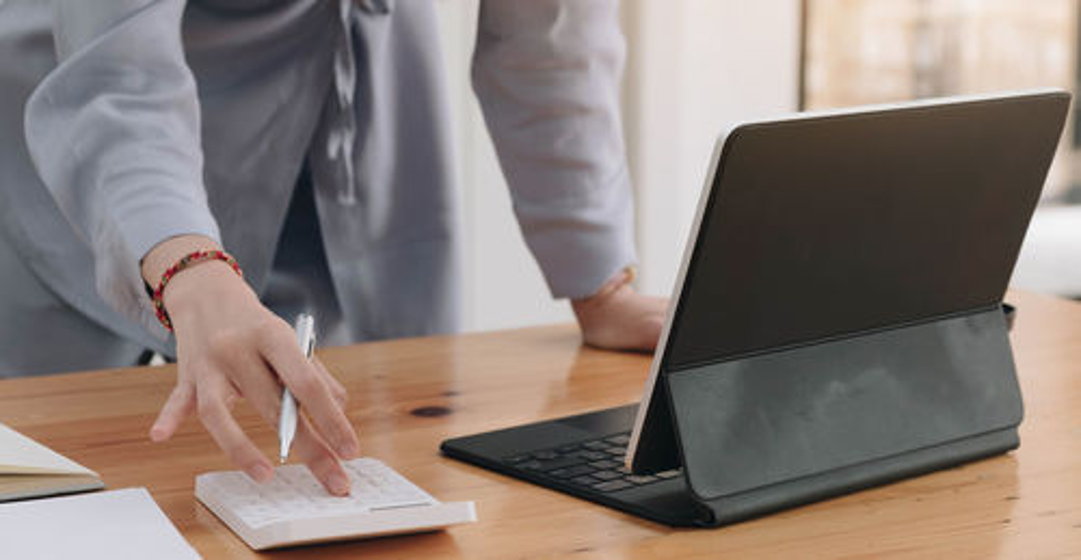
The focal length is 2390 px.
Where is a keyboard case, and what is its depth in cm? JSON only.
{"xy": [842, 414], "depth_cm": 150.2}
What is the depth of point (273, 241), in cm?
208.1
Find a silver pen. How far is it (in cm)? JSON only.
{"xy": [286, 396], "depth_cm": 146.0}
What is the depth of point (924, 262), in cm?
152.9
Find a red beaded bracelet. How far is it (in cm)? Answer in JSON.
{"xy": [180, 267], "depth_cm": 157.6}
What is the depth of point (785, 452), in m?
1.465
